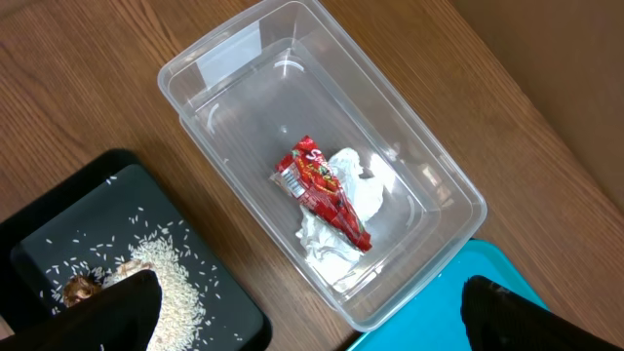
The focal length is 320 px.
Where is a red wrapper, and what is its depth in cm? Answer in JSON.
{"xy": [306, 178], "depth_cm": 33.7}
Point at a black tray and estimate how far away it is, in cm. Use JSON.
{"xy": [83, 213], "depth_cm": 35.7}
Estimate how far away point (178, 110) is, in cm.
29.7
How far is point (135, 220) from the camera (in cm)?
36.4
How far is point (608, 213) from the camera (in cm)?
46.7
